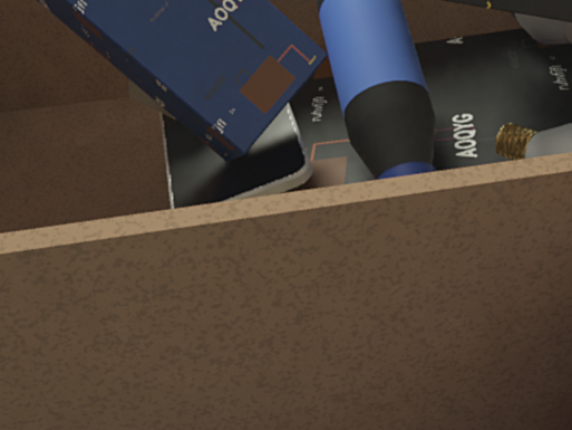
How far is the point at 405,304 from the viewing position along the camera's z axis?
250mm

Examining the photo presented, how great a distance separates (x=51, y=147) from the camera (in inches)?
23.54

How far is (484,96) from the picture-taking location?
1.552ft

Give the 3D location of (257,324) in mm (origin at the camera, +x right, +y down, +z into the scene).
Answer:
(-8, 31, 243)

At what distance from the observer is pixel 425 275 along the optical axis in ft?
0.80

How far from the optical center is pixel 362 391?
0.902ft

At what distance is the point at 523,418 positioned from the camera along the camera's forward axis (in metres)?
0.30

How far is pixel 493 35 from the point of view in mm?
536

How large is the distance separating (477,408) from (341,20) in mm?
217

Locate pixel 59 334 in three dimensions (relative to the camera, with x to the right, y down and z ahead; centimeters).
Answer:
(-6.1, 3.2, 23.0)

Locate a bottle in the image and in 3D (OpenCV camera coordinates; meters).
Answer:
(376,73), at (0.043, -0.068, 0.407)

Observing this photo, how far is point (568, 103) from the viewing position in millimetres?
448

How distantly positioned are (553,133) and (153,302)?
22.3 centimetres

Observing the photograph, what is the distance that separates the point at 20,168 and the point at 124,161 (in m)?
0.07
